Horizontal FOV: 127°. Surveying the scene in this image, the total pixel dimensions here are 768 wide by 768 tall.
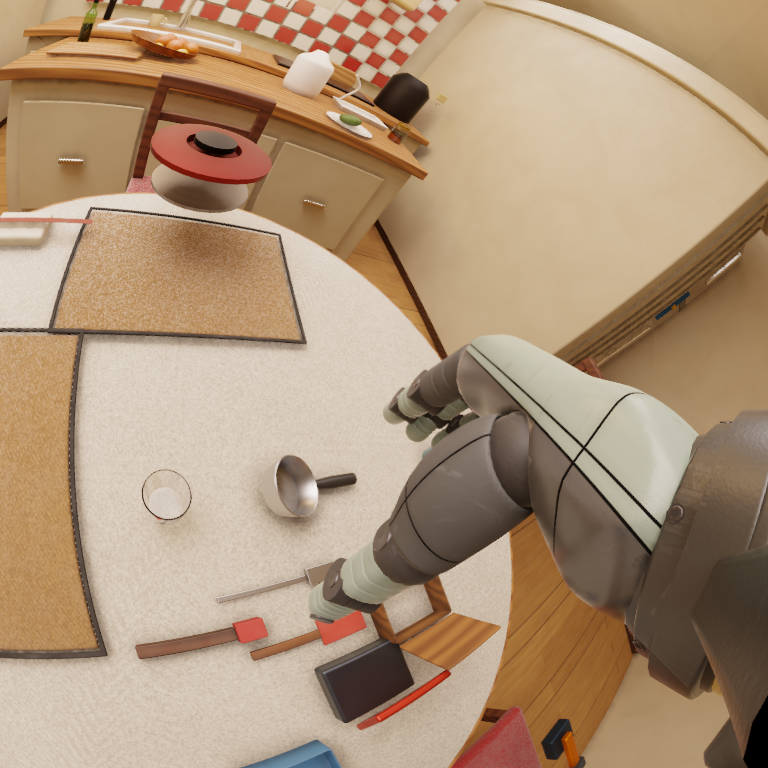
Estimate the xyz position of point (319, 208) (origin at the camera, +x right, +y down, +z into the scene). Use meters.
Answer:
(-0.357, -0.973, 1.722)

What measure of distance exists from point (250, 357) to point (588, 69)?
2606mm

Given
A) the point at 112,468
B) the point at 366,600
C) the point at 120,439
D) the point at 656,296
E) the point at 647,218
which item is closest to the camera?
the point at 366,600

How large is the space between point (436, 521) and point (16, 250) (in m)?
0.84

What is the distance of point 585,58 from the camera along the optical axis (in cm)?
125.6

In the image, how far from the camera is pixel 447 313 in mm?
2306

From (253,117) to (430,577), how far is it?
1.75 m

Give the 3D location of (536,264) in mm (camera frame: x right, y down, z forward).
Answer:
(881, -690, 1780)

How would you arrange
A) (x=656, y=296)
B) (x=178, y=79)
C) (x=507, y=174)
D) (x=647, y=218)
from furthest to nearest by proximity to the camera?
(x=507, y=174) → (x=656, y=296) → (x=647, y=218) → (x=178, y=79)

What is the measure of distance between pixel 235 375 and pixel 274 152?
55.02 inches

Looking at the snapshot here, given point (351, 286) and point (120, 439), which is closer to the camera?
point (120, 439)

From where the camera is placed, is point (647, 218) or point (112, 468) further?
point (647, 218)

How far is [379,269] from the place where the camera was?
2.54m

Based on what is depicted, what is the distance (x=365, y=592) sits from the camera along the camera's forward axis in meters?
0.12

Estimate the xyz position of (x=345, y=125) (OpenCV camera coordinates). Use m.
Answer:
(-0.196, -1.316, 1.408)

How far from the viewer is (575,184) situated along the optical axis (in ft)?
5.02

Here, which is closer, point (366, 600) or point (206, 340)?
point (366, 600)

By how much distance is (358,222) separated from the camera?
1973 mm

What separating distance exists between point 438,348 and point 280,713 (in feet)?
7.36

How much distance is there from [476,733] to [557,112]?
11.516 ft

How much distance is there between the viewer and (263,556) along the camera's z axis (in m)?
0.43

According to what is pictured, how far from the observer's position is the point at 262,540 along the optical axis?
0.45m

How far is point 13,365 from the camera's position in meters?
0.30
